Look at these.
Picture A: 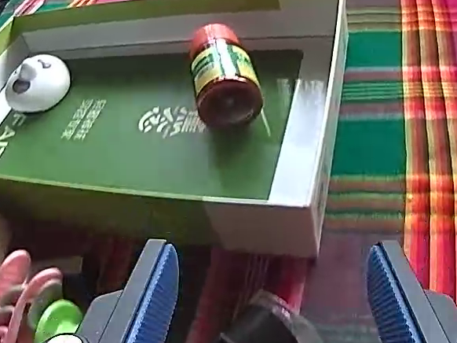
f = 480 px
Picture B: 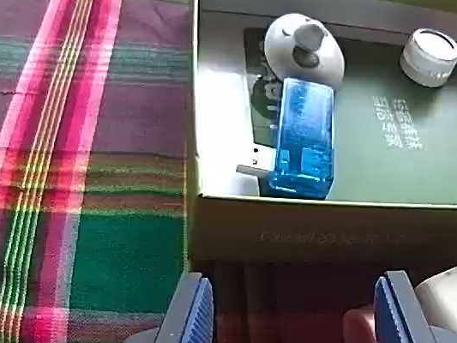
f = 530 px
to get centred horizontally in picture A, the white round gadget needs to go right.
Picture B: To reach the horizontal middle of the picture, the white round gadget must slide left.
